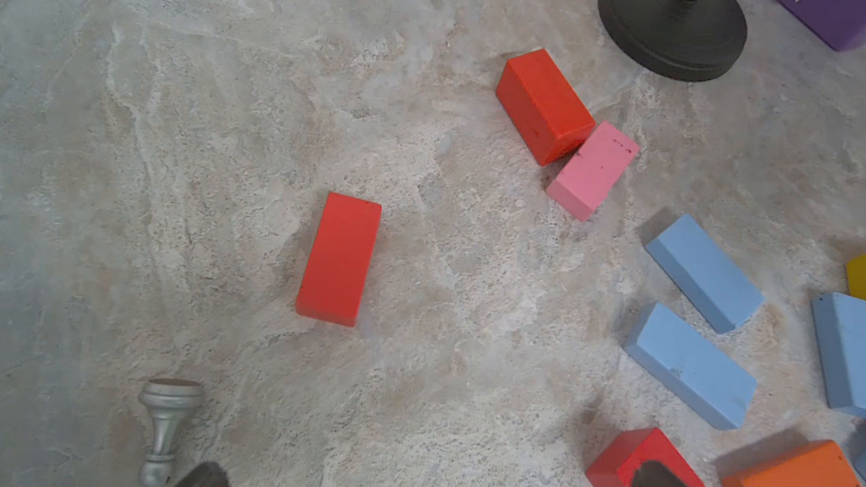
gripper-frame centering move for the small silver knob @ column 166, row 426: 108 mm left, 70 mm down
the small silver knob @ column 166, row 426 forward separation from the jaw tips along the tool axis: 70 mm
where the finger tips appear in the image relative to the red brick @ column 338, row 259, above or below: below
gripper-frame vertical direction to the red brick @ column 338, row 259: down
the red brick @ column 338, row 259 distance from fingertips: 142 mm
